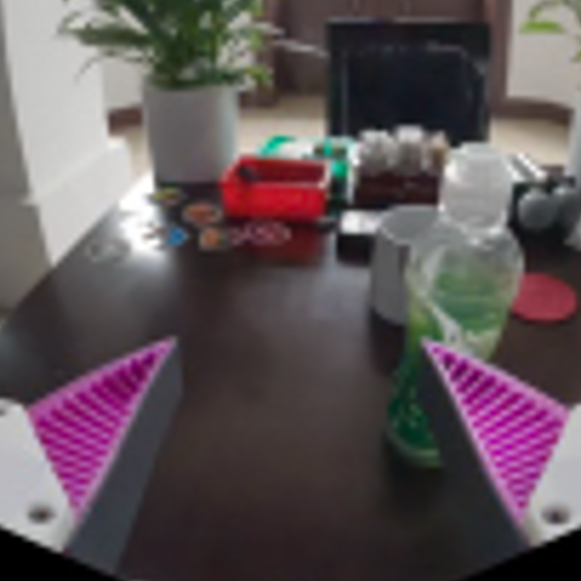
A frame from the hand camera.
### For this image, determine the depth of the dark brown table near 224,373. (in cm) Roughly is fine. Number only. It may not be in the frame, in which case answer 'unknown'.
44

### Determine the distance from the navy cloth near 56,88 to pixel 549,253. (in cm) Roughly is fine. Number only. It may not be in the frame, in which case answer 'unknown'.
unknown

